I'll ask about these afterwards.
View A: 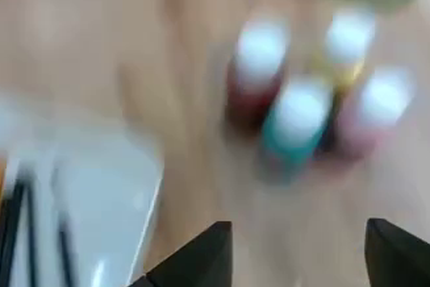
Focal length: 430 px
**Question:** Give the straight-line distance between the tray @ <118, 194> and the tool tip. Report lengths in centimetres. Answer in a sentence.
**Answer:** It measures 22.9 cm.

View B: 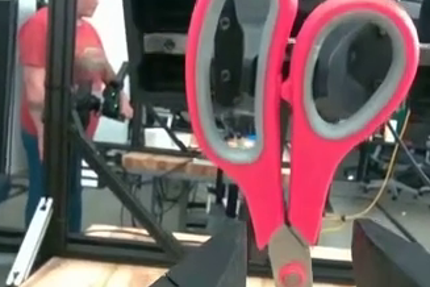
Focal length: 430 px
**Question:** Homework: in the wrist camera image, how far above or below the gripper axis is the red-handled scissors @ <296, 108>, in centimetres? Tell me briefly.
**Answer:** About 2.6 cm up.

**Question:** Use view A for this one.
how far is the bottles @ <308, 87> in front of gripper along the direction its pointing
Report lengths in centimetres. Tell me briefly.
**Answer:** About 14.4 cm along the axis.

